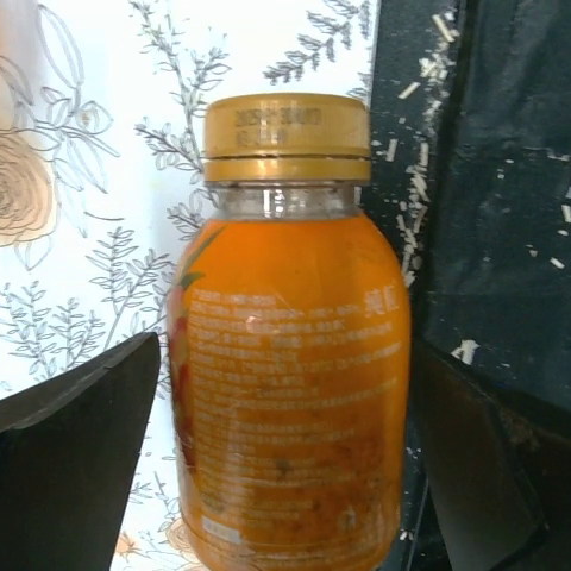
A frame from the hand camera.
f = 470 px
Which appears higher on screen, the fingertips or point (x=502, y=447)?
The fingertips.
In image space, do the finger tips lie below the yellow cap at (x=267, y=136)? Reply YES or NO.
YES.
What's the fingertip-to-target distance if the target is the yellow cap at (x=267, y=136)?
About 73 millimeters.
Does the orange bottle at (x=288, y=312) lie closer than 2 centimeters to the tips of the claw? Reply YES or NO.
NO.
